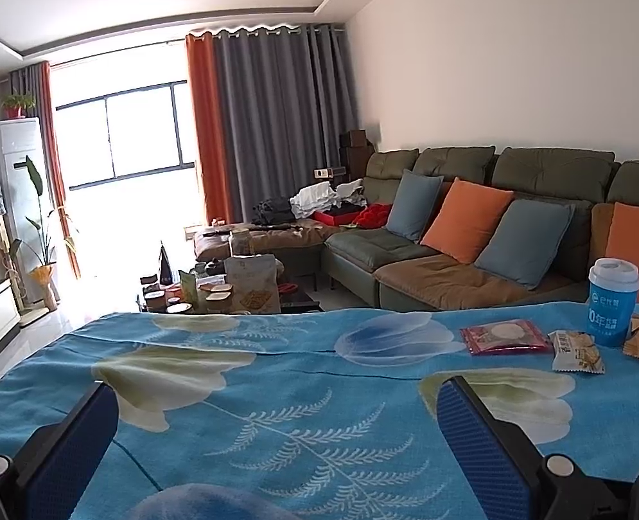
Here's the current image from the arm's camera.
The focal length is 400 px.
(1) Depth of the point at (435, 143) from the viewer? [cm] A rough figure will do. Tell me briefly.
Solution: The point at (435, 143) appears at a camera distance of 272 centimetres.
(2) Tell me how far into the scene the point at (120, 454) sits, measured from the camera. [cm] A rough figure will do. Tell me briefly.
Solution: In camera coordinates, the point at (120, 454) has a depth of 23 centimetres.
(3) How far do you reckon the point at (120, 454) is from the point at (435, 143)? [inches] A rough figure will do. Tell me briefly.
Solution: Measured in 3D, the distance from the point at (120, 454) to the point at (435, 143) is 113 inches.
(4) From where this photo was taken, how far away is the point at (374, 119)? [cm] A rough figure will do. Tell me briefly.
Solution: In camera coordinates, the point at (374, 119) has a depth of 360 centimetres.
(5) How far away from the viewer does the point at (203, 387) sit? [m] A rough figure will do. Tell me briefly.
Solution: From the viewpoint of this photo, the point at (203, 387) is 0.32 metres away.
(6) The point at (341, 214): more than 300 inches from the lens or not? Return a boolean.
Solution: false
